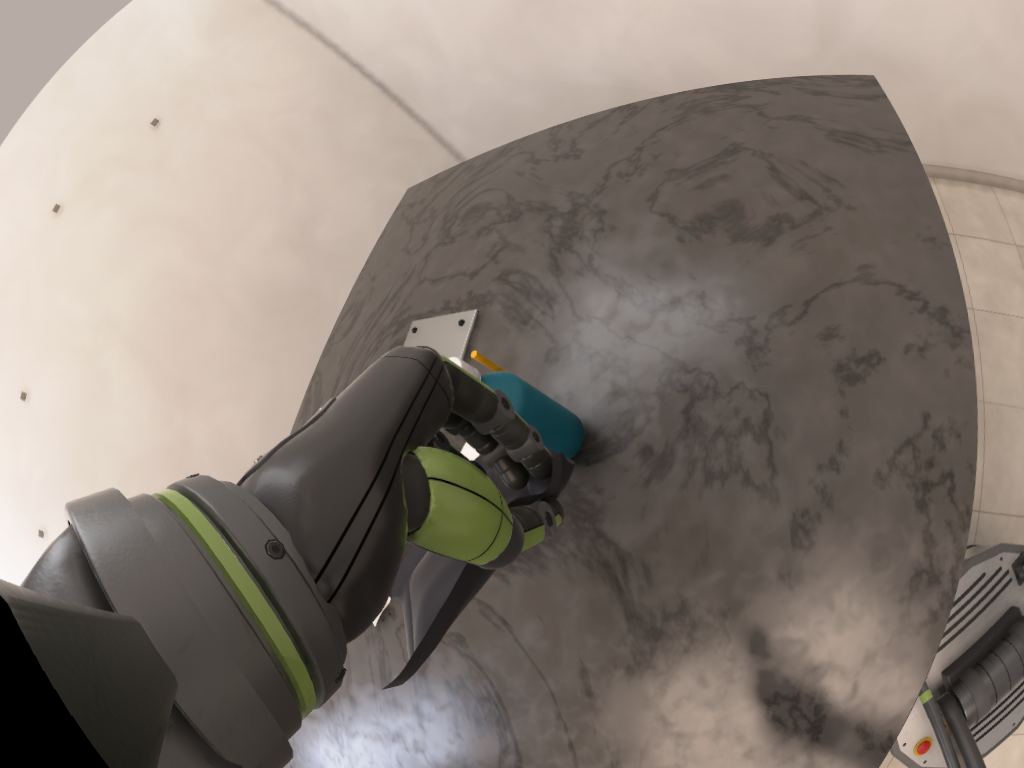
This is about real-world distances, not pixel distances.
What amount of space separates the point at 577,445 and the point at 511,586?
176 millimetres

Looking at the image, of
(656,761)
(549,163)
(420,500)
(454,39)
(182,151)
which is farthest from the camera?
(454,39)

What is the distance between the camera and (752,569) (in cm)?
25.8

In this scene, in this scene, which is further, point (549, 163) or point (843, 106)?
point (549, 163)

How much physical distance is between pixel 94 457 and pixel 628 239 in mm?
1654

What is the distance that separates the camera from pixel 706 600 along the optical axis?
0.27m

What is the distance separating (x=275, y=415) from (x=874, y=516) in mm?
1615

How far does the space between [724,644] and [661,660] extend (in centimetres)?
5.9

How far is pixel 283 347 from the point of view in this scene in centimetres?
128.7

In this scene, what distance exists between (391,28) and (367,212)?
826 millimetres

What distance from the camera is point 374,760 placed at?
1.245 feet

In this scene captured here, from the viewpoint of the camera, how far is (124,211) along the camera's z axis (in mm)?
735

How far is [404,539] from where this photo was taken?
0.09m

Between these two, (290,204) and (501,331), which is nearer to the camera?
(501,331)

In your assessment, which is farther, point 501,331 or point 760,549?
point 501,331

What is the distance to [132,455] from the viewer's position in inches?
33.87

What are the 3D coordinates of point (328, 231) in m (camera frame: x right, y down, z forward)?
(-0.736, -0.612, 1.353)

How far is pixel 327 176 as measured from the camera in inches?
51.13

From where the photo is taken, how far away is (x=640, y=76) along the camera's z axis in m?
1.02

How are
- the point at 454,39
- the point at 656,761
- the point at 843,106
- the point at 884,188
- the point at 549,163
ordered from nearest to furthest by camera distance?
the point at 656,761 → the point at 884,188 → the point at 843,106 → the point at 549,163 → the point at 454,39

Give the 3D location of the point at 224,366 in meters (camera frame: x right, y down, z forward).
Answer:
(-1.027, -0.063, 1.119)

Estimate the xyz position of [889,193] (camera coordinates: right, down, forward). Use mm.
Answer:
(443, -224, 258)

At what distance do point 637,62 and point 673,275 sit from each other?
1.16 m
